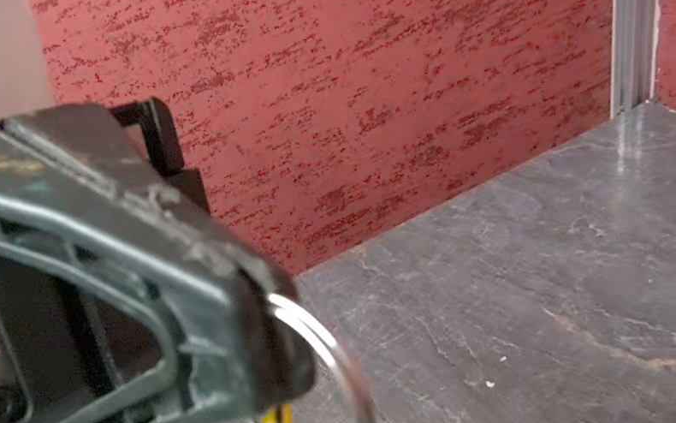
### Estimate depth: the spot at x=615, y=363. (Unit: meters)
0.488 meters, roughly.

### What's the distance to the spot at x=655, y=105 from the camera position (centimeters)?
About 77.5 centimeters.

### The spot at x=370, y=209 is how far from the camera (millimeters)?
About 758 millimeters from the camera.

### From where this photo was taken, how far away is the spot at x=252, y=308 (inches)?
That's 2.4 inches.

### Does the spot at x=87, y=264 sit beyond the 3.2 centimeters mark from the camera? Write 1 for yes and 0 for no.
1

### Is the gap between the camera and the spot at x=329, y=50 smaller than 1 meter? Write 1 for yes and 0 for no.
1

